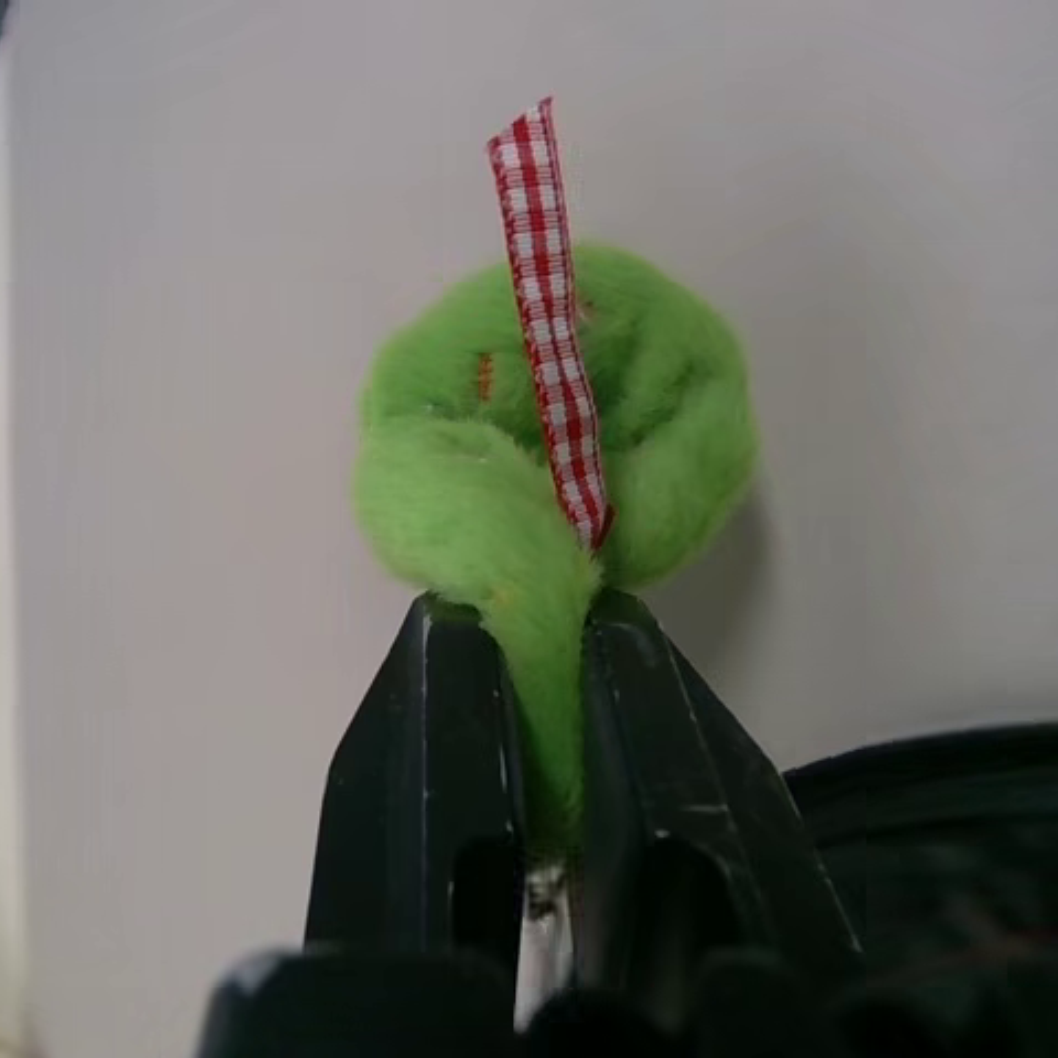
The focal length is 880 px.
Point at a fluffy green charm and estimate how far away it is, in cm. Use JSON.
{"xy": [455, 494], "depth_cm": 8.5}
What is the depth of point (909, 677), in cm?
12.4
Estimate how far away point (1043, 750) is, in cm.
10.6
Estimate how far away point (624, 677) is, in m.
0.07
